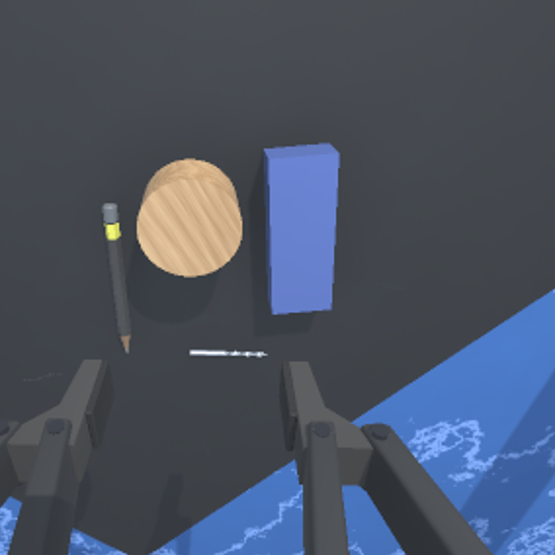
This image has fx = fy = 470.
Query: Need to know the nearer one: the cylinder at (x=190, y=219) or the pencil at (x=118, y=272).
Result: the cylinder
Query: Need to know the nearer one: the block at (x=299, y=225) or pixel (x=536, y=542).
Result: the block at (x=299, y=225)
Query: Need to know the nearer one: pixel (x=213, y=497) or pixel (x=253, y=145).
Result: pixel (x=253, y=145)
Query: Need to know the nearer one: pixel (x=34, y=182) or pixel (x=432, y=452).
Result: pixel (x=34, y=182)
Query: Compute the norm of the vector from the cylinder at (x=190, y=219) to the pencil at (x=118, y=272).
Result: 6.5 cm
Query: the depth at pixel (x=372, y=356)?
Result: 32.0 cm
